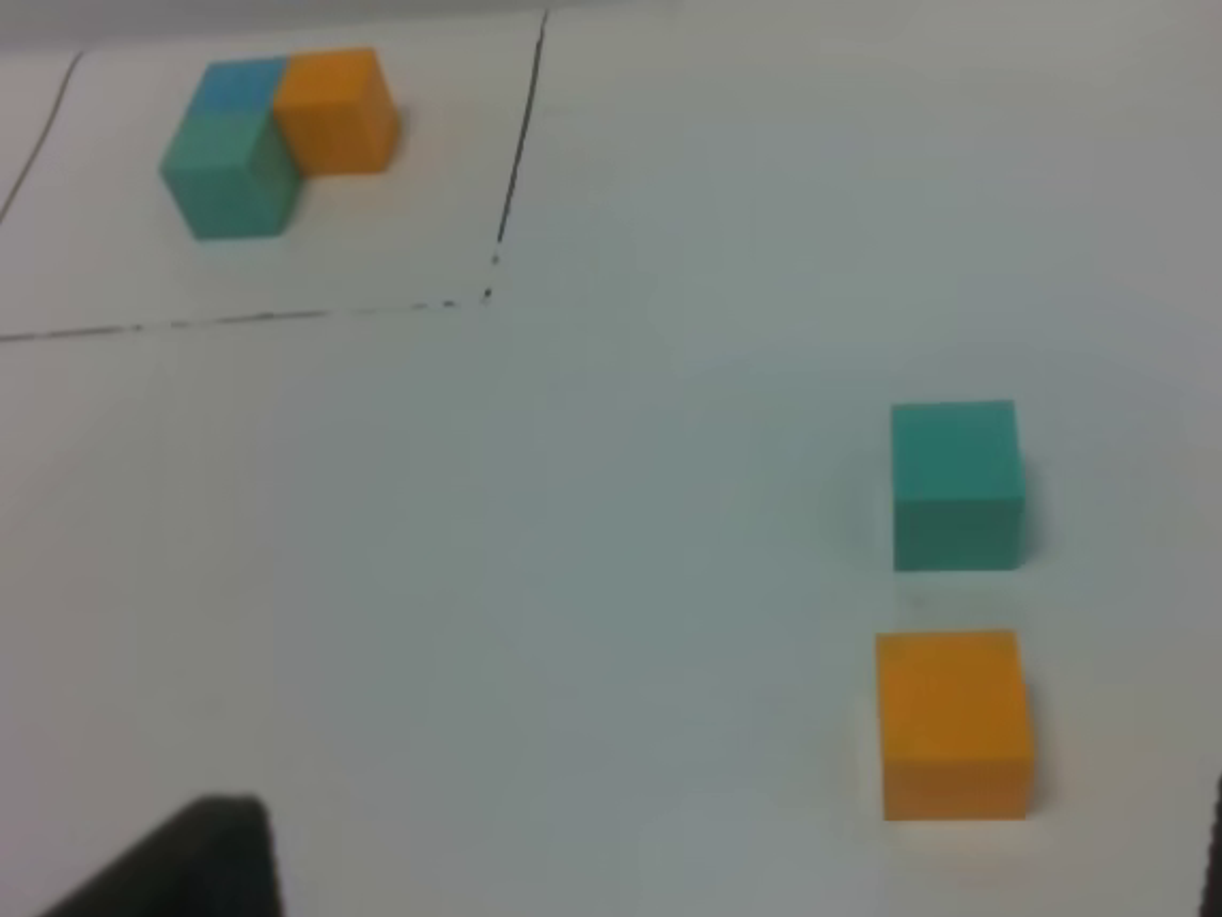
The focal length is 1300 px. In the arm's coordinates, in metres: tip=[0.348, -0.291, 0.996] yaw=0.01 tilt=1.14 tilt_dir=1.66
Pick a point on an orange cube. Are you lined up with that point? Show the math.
Orange cube: pixel (951, 689)
Where the gripper would land if lowered vertically: below the image
Gap right in the image: about 0.047 m
Gap up in the image: about 0.143 m
Image right, in the arm's axes = (cos(yaw), sin(yaw)) = (cos(0.01), sin(0.01)) = (1.000, 0.010)
Image up, in the arm's axes = (-sin(yaw), cos(yaw)) = (-0.010, 1.000)
Move = gap right * image right + gap up * image up = 0.047 * (1.000, 0.010) + 0.143 * (-0.010, 1.000) = (0.046, 0.143) m
New position = tip + move = (0.348, -0.291) + (0.046, 0.143) = (0.394, -0.148) m
Length of the move = sqrt(0.046^2 + 0.143^2) = 0.150 m
Lined up (within 0.02 m)? 0.150 >= 0.02, so no
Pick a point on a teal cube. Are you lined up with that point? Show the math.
Teal cube: pixel (956, 449)
Where the gripper would land if lowered vertically: below the image
Gap right in the image: about 0.060 m
Gap up in the image: about 0.223 m
Image right, in the arm's axes = (cos(yaw), sin(yaw)) = (cos(0.01), sin(0.01)) = (1.000, 0.010)
Image up, in the arm's axes = (-sin(yaw), cos(yaw)) = (-0.010, 1.000)
Move = gap right * image right + gap up * image up = 0.060 * (1.000, 0.010) + 0.223 * (-0.010, 1.000) = (0.058, 0.224) m
New position = tip + move = (0.348, -0.291) + (0.058, 0.224) = (0.406, -0.067) m
Length of the move = sqrt(0.058^2 + 0.224^2) = 0.231 m
Lined up (within 0.02 m)? 0.231 >= 0.02, so no
